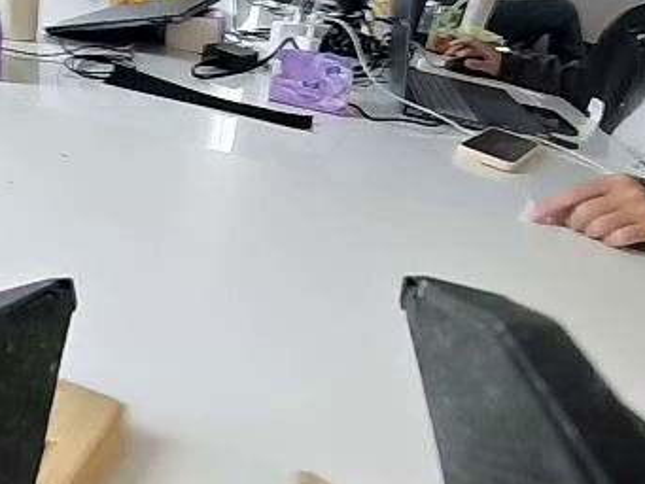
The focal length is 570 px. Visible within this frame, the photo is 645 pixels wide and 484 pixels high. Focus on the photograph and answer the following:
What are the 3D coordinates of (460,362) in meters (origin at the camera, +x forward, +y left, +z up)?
(0.082, -0.019, -0.017)

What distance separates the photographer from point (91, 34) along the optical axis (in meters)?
0.839

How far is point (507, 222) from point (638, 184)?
138 mm

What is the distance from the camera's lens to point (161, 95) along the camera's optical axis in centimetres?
69.7

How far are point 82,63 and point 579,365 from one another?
78.3 cm

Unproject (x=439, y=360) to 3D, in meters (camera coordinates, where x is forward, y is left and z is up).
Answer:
(0.090, -0.018, -0.018)

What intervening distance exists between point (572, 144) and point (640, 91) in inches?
6.86

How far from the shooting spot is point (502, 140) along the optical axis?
0.820 meters

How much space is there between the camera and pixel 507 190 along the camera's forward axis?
2.240 ft

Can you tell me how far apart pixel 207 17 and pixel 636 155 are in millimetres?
718

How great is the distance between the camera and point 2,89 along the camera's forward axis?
0.604 metres

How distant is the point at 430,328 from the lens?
9.3 centimetres

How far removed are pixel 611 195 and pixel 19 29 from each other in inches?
29.38

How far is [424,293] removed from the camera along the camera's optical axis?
0.095 meters

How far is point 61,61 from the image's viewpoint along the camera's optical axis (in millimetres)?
718

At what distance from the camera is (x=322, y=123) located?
0.742 meters

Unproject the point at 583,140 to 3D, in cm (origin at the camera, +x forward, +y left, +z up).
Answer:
(98.6, -41.7, 16.2)
